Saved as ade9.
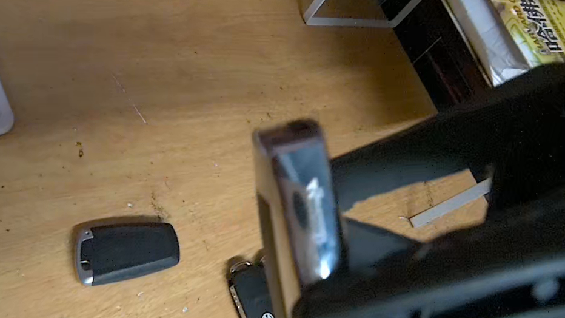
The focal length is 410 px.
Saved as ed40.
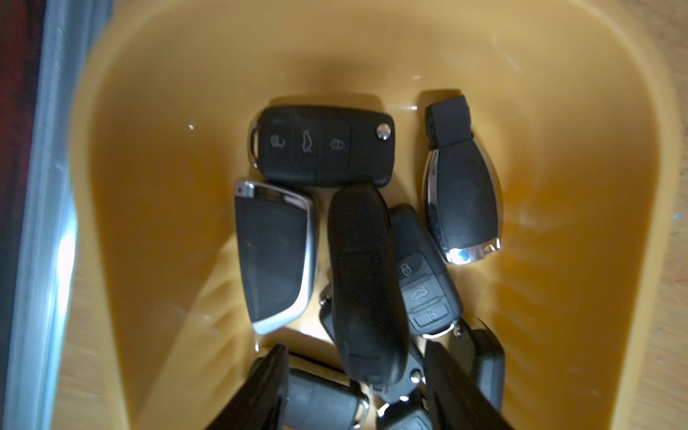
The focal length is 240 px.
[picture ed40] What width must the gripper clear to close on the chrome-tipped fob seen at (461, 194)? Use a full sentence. For the chrome-tipped fob seen at (461, 194), the width is 3.4 cm.
